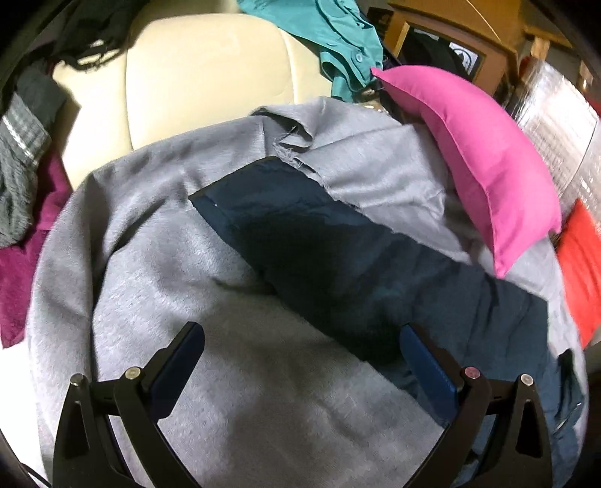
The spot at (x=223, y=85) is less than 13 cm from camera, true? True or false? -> false
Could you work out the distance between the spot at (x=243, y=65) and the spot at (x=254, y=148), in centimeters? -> about 12.9 cm
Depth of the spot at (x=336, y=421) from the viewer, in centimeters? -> about 12.3 cm
